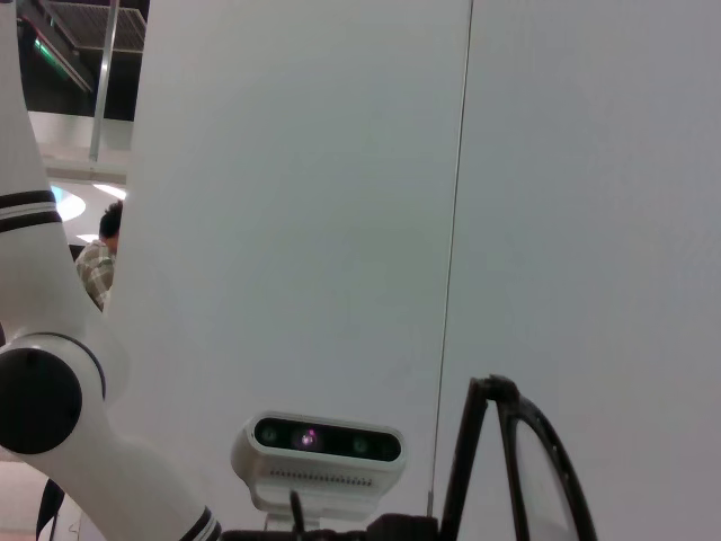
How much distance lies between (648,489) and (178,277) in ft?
1.74

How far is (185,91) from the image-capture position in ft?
2.59

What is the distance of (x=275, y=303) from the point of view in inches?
28.93

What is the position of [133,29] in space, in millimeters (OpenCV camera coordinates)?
(-1300, -1344, 3812)

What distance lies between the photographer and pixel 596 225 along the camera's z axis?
71.2 centimetres

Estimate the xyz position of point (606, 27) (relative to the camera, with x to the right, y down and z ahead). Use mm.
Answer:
(259, -266, 748)

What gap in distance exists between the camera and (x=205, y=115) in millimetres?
783

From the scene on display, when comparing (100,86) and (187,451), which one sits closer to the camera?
(187,451)

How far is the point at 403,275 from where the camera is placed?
0.72 meters

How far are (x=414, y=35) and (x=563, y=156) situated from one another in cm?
21.5

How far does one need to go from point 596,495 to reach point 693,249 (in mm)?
264

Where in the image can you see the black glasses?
(513,460)

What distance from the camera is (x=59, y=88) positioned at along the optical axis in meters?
4.19

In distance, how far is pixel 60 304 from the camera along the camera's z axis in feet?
1.27

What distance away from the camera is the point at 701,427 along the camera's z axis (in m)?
0.67

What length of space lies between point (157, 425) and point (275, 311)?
17.1 centimetres
